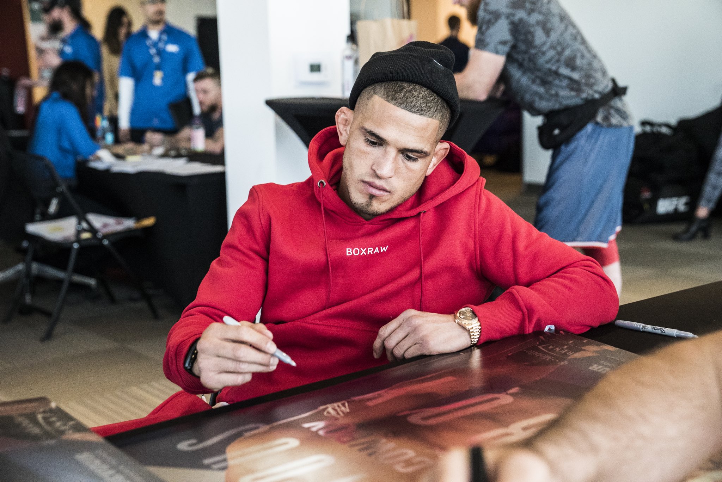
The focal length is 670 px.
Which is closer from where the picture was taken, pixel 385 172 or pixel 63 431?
pixel 63 431

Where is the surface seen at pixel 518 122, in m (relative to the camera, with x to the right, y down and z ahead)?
(1.97, -1.48, 8.31)

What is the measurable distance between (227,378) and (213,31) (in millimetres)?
6975

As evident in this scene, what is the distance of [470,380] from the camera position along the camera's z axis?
837 mm

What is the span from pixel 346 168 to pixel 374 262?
0.19 m

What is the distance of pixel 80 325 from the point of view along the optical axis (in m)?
3.39

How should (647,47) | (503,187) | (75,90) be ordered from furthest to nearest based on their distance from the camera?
(503,187) → (647,47) → (75,90)

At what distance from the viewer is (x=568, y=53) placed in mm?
2188

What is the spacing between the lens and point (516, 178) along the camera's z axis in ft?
26.2

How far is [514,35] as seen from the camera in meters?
2.16

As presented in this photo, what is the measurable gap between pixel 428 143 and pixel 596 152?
129 centimetres

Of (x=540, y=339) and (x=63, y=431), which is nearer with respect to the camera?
(x=63, y=431)

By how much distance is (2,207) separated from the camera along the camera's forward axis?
11.5 ft

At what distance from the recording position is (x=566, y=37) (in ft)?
7.14

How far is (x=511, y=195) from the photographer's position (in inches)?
269

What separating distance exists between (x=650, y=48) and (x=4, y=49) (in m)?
7.69

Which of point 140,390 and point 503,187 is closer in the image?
point 140,390

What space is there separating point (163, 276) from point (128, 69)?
222 cm

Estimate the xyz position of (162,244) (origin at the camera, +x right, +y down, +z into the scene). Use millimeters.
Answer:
(-1017, 19, 3422)

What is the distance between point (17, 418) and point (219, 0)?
2.16 metres

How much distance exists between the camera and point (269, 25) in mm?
2387

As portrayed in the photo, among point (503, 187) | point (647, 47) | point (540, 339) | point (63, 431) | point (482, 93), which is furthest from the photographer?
point (503, 187)

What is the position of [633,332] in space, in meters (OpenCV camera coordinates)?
(0.43, 0.14, 1.05)
